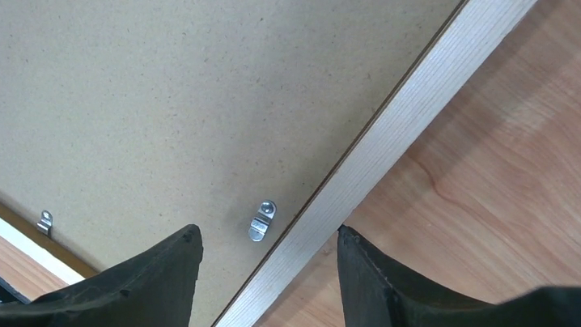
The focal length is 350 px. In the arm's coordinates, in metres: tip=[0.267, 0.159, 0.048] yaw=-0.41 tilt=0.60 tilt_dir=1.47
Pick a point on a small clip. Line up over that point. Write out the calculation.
Small clip: at (261, 220)
Where the gripper would land: (276, 216)
Error right in the picture ≈ -0.009 m
Error up in the picture ≈ -0.003 m
Picture right, in the arm's axes = (cos(yaw), sin(yaw)) = (cos(-0.41), sin(-0.41)) = (0.917, -0.399)
Picture up, in the arm's axes = (-sin(yaw), cos(yaw)) = (0.399, 0.917)
Move = error right × picture right + error up × picture up = -0.009 × (0.917, -0.399) + (-0.003) × (0.399, 0.917) = (-0.009, 0.001) m
Target = tip + move = (0.267, 0.159) + (-0.009, 0.001) = (0.258, 0.160) m
Length of the move = √((-0.009)² + 0.001²) = 0.009 m
Lined up to begin with (within 0.02 m)? 0.009 < 0.02, so yes
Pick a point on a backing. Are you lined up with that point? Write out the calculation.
Backing: at (141, 105)
Where the gripper would land: (276, 216)
Error right in the picture ≈ -0.069 m
Error up in the picture ≈ 0.053 m
Picture right, in the arm's axes = (cos(yaw), sin(yaw)) = (cos(-0.41), sin(-0.41)) = (0.917, -0.399)
Picture up, in the arm's axes = (-sin(yaw), cos(yaw)) = (0.399, 0.917)
Move = error right × picture right + error up × picture up = -0.069 × (0.917, -0.399) + 0.053 × (0.399, 0.917) = (-0.042, 0.076) m
Target = tip + move = (0.267, 0.159) + (-0.042, 0.076) = (0.225, 0.235) m
Length of the move = √((-0.042)² + 0.076²) = 0.087 m
Lined up (within 0.02 m)? 0.087 ≥ 0.02, so no
